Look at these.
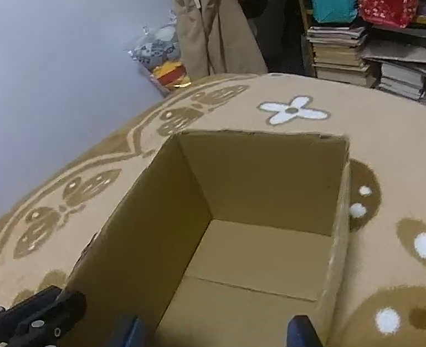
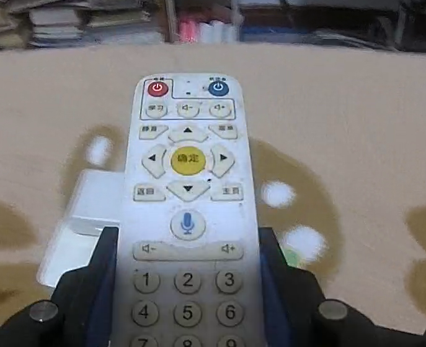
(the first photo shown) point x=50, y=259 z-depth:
37 cm
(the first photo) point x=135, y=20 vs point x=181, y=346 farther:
point x=135, y=20
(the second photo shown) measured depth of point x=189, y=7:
109 cm
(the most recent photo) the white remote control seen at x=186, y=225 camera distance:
11 cm
